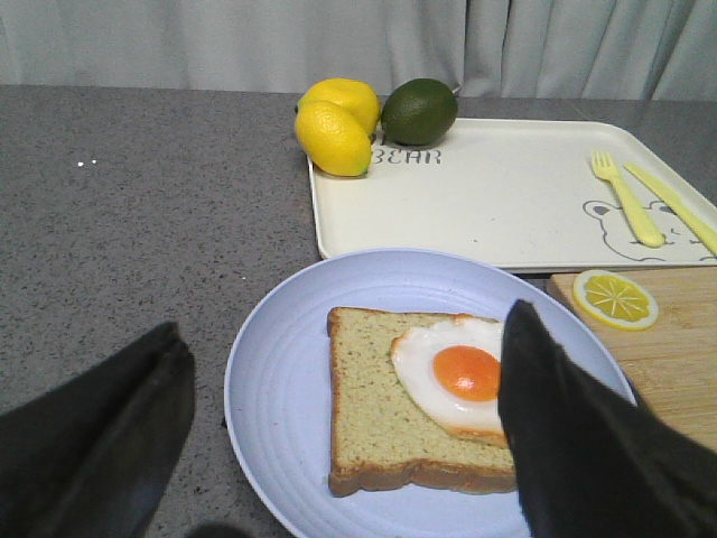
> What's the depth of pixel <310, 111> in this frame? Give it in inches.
Around 19.5in.
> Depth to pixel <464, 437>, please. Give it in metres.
0.278m from the camera.
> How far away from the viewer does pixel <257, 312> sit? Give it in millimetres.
It's 329mm away.
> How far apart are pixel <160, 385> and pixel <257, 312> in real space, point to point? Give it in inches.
It's about 9.6in.
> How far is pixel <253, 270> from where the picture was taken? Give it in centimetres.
Roughly 40.8cm from the viewpoint.
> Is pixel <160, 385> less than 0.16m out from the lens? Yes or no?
Yes
